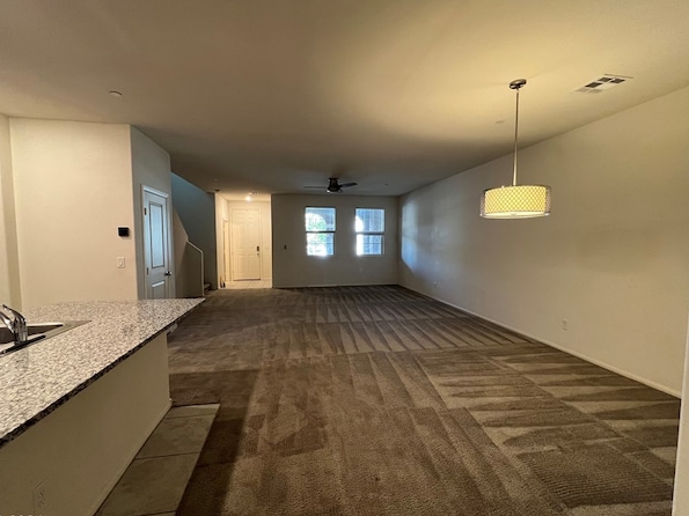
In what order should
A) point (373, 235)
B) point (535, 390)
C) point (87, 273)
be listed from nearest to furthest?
point (535, 390)
point (87, 273)
point (373, 235)

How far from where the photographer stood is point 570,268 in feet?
11.8

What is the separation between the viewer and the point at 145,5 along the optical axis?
161 centimetres

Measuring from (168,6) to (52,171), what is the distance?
9.29 feet

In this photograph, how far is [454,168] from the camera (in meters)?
5.46

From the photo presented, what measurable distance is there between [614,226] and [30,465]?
14.9 feet

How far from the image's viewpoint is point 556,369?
318 cm

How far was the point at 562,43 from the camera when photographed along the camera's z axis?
1960 mm

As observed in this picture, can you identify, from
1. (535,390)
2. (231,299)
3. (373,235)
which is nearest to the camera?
(535,390)

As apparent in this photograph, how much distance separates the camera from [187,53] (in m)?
2.04

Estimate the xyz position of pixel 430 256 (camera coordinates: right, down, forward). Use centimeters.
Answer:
(196, -3, 703)

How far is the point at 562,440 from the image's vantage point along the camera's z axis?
2.09m

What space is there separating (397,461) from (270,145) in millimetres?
3708

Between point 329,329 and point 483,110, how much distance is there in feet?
11.1

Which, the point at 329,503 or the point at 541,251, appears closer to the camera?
the point at 329,503

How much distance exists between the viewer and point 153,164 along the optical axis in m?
3.98

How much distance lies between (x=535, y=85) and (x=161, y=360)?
3.71 m

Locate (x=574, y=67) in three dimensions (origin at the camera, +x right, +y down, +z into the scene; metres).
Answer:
(1.66, -1.37, 2.24)

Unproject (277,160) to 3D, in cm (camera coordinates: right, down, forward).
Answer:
(-105, -153, 478)

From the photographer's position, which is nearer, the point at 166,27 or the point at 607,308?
the point at 166,27

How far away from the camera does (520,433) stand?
7.08 ft

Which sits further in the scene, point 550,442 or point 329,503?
point 550,442

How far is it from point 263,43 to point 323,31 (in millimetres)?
401
